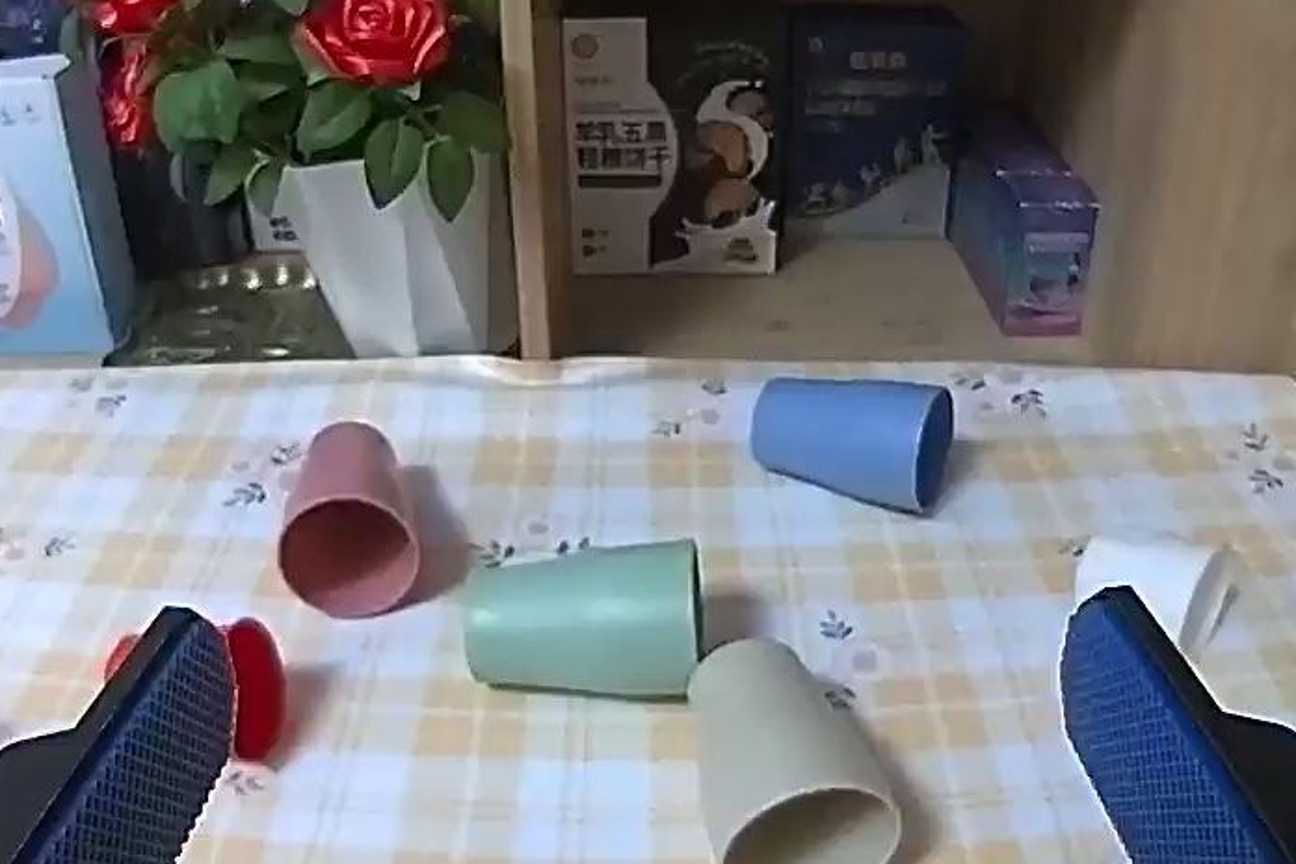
Carrying the beige cup at (796, 792) to the green cup at (579, 625) means a horizontal move to the left in the frame.
In this photo, the way the pink cup at (352, 541) must go, left or right, to reach the beige cup at (796, 792) is right.
The way the beige cup at (796, 792) must go, vertically in the frame, to land at the pink cup at (352, 541) is up.
depth from camera, the pink cup at (352, 541) vs the beige cup at (796, 792): farther
